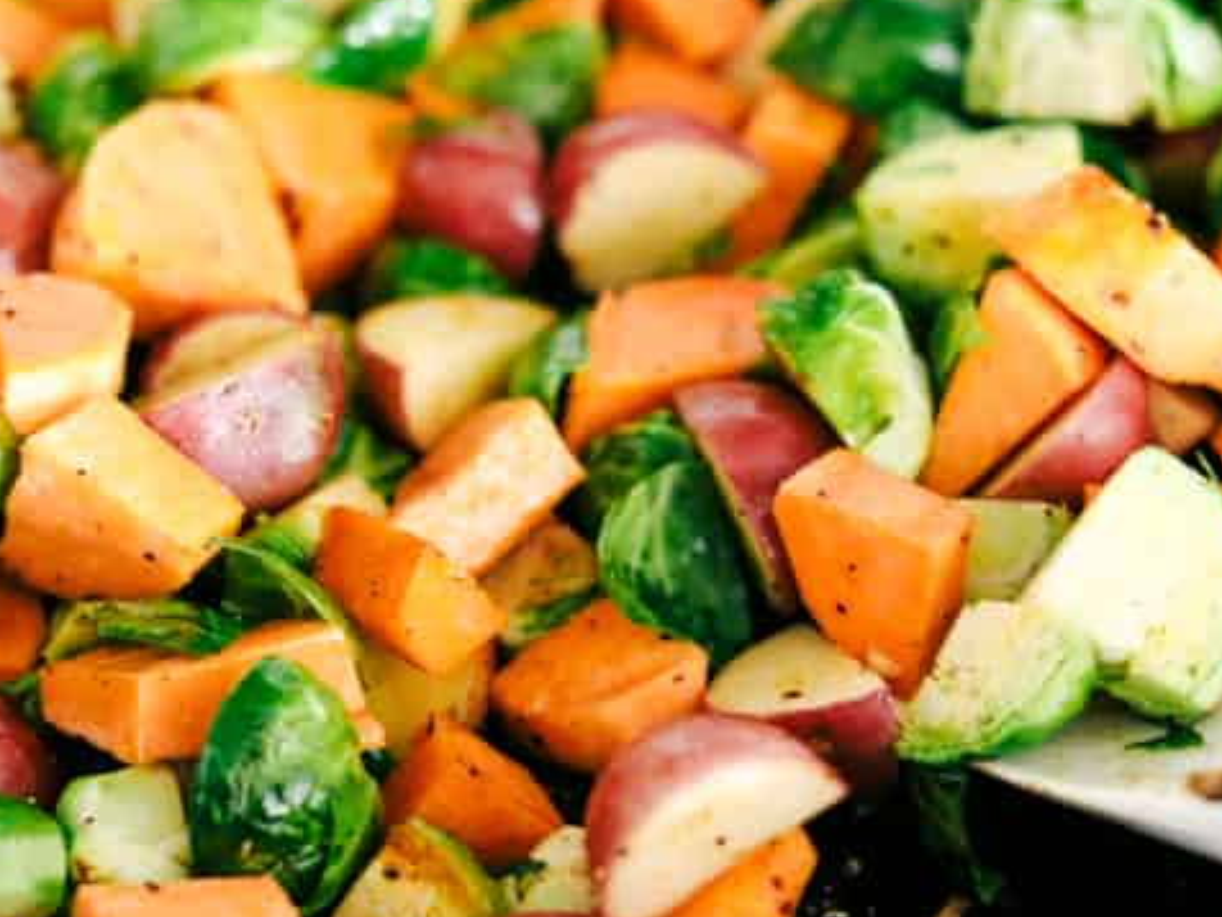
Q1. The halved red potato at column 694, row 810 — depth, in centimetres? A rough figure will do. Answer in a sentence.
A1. From the viewpoint of this photo, the halved red potato at column 694, row 810 is 44 cm away.

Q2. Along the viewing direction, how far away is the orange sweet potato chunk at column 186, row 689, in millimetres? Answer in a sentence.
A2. In camera coordinates, the orange sweet potato chunk at column 186, row 689 has a depth of 465 mm.

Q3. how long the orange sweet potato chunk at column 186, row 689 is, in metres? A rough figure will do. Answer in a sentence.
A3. Tip to tip, the orange sweet potato chunk at column 186, row 689 measures about 0.04 m.

